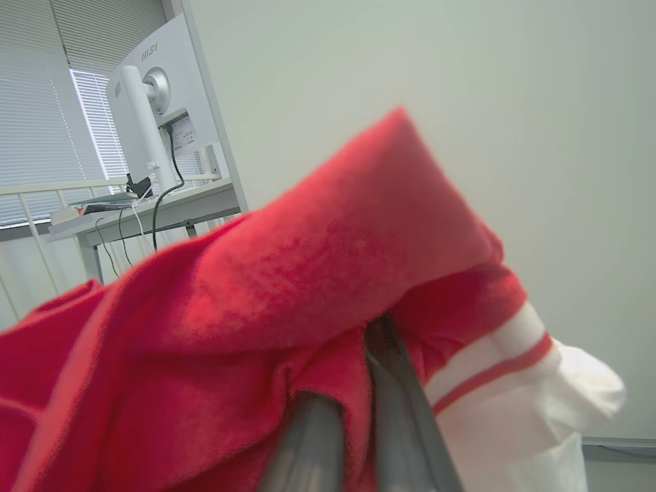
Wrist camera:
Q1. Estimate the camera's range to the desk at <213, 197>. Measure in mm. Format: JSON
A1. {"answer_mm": 977}

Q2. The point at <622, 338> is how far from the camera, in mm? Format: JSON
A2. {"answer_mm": 545}

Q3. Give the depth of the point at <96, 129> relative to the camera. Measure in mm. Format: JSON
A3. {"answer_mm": 2549}

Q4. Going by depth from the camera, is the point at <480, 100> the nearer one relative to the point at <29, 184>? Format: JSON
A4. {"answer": true}

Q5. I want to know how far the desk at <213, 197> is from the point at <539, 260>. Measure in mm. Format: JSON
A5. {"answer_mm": 821}

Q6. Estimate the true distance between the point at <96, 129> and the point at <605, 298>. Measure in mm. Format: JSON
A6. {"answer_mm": 3055}

